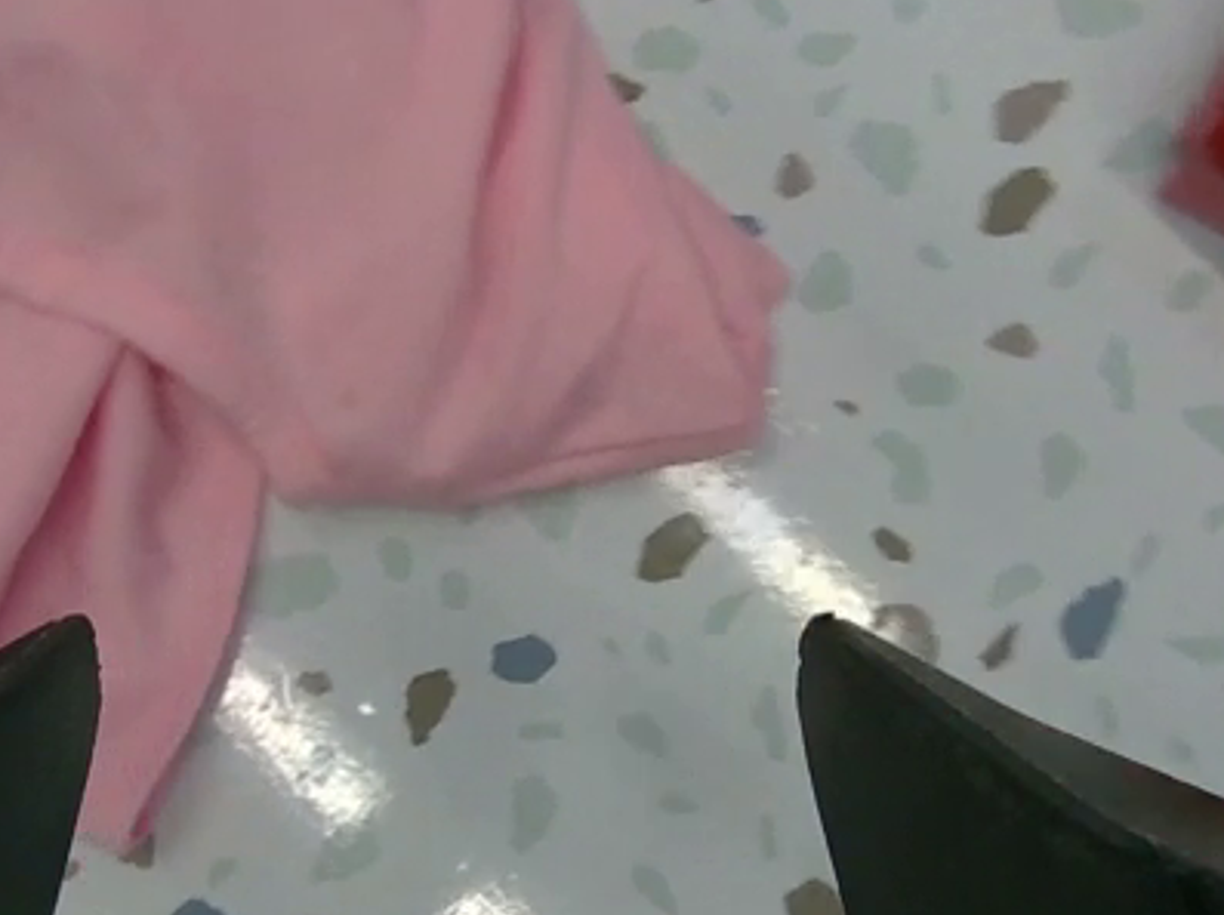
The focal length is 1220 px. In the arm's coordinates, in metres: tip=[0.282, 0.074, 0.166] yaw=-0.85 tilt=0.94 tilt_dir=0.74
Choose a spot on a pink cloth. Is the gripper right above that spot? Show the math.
Pink cloth: at (174, 84)
Where the gripper would land: (466, 617)
Offset right in the picture ≈ -0.064 m
Offset up in the picture ≈ 0.117 m
Picture right, in the arm's axes = (cos(yaw), sin(yaw)) = (cos(-0.85), sin(-0.85)) = (0.660, -0.751)
Picture up, in the arm's axes = (-sin(yaw), cos(yaw)) = (0.751, 0.660)
Move = offset right × picture right + offset up × picture up = -0.064 × (0.660, -0.751) + 0.117 × (0.751, 0.660) = (0.046, 0.125) m
Target = tip + move = (0.282, 0.074) + (0.046, 0.125) = (0.328, 0.199) m
Distance to move = √(0.046² + 0.125²) = 0.133 m
Lined up (within 0.02 m)? 0.133 ≥ 0.02, so no
